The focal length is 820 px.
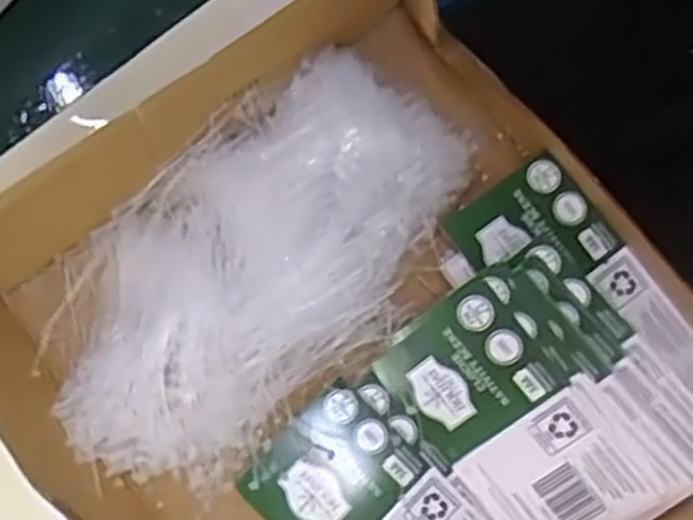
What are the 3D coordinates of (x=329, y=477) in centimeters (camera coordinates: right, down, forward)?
(-0.9, 10.6, 39.9)

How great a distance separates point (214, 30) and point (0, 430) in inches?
9.73

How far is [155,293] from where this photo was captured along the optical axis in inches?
15.49

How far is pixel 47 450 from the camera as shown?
1.232 ft

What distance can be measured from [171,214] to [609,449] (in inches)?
9.36

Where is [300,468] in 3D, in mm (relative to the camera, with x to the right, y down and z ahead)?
(-23, 101, 398)

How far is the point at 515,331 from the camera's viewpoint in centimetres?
38.8

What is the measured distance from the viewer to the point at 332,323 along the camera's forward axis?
1.297 ft

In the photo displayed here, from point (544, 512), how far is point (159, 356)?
199mm

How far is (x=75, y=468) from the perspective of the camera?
37.9 centimetres

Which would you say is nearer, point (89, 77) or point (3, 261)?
point (3, 261)

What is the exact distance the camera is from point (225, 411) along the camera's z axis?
1.243 feet

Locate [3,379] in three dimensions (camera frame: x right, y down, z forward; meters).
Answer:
(-0.161, 0.056, 0.376)

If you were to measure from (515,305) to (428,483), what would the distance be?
97mm

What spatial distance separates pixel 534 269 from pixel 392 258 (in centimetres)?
6.8

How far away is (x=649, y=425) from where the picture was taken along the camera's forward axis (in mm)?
383

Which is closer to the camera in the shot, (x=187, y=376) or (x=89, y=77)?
(x=187, y=376)

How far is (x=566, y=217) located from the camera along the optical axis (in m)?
0.42

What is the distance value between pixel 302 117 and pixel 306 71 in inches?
0.94

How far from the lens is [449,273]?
1.355 ft

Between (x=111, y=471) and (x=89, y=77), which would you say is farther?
(x=89, y=77)
